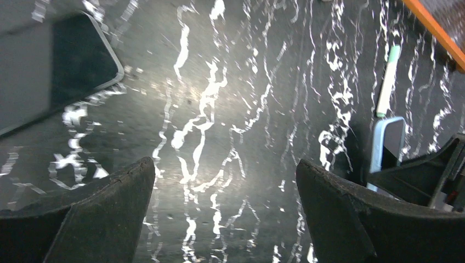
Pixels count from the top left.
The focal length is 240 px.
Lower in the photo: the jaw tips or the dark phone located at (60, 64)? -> the jaw tips
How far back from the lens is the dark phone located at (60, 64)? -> 21.6 centimeters
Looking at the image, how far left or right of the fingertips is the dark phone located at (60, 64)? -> left 15.2 centimeters
